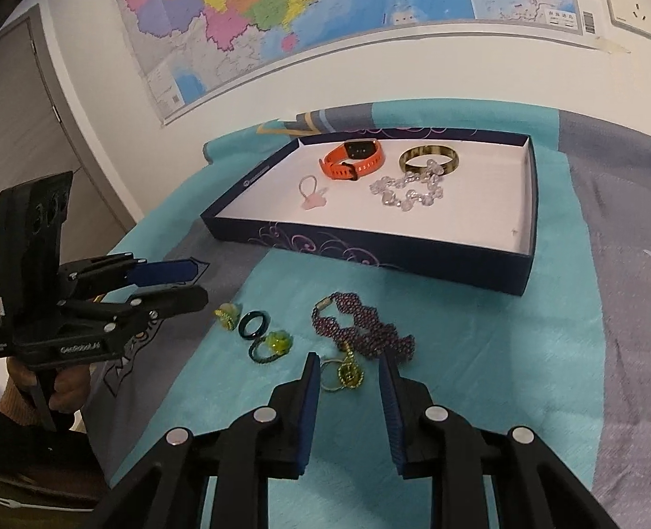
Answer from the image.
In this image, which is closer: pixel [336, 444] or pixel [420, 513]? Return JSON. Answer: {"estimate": "pixel [420, 513]"}
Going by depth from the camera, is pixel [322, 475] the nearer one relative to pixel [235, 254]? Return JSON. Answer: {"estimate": true}
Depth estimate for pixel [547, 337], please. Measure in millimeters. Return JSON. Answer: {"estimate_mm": 114}
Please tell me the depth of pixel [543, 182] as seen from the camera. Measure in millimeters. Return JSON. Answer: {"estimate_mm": 202}
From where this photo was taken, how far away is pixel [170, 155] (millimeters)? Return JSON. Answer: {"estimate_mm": 771}
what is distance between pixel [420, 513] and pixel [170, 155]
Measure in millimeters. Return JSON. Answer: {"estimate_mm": 978}
